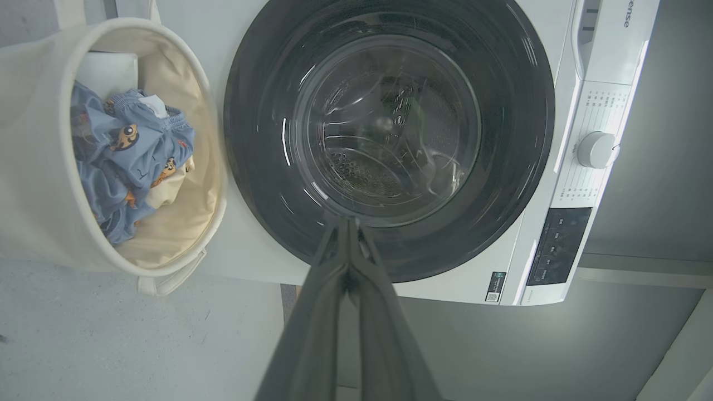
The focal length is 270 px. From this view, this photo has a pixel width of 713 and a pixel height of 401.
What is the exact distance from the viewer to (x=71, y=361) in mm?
429

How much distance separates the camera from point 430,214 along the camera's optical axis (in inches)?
19.04

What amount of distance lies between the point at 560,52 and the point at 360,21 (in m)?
0.29

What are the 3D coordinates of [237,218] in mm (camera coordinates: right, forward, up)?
(-250, 549, -8)

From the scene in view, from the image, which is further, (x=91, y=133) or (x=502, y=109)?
(x=502, y=109)

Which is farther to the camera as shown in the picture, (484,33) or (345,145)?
(345,145)

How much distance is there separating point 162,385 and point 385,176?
0.74 m

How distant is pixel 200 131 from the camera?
1.535 feet

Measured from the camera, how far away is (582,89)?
393mm

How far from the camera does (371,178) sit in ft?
1.66

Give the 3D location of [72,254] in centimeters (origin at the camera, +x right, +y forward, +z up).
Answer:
(-32.7, 28.9, -4.6)

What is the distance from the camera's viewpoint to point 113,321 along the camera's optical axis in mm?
514

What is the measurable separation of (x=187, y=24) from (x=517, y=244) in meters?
0.69

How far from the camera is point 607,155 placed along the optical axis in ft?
1.36

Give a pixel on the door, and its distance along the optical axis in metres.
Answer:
(390, 133), 0.477 metres

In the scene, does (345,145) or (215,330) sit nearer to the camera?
(345,145)

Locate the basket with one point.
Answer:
[34, 167]

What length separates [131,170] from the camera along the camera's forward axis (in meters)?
0.28

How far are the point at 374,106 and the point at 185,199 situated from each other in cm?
38.6
